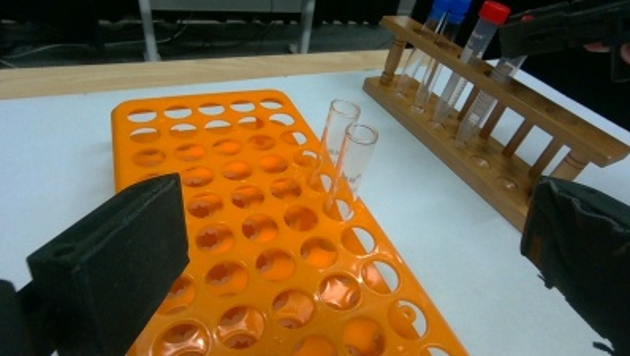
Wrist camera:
I'd like the distance from the camera to pixel x=326, y=37. (Unit: centimeters) Seen from the camera, pixel x=326, y=37 lies at a depth of 222.6 centimeters.
Along the viewing direction, how far away is pixel x=91, y=54 in centimeters? The estimated depth of pixel x=91, y=54 from the camera is 156.7 centimeters.
Does pixel x=290, y=181 sit beyond the 9 centimeters mark from the camera? yes
I'd like to know the distance between pixel x=456, y=211 and pixel x=326, y=37. (Unit: centimeters) Pixel x=456, y=211 and pixel x=326, y=37 are 216.5 centimeters apart.
